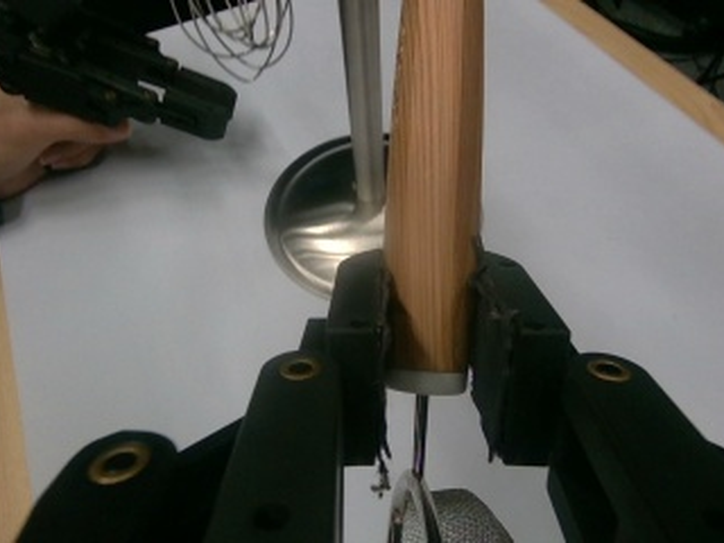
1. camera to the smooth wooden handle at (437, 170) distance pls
9.5cm.
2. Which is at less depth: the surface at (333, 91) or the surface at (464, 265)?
The surface at (464, 265).
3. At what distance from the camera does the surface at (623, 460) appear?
5.5cm.
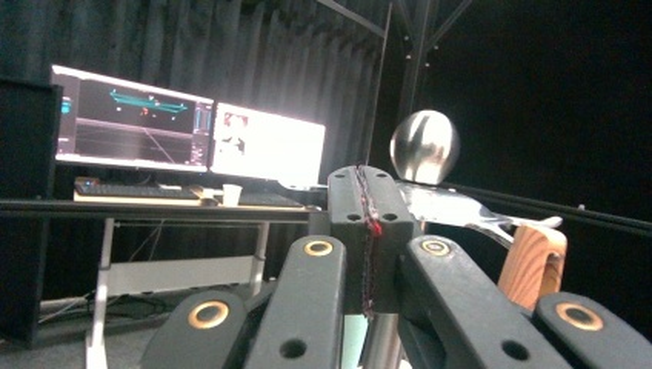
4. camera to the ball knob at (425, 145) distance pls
15.3cm.
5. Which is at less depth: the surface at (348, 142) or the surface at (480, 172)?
The surface at (480, 172).
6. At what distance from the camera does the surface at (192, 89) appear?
187.8cm.
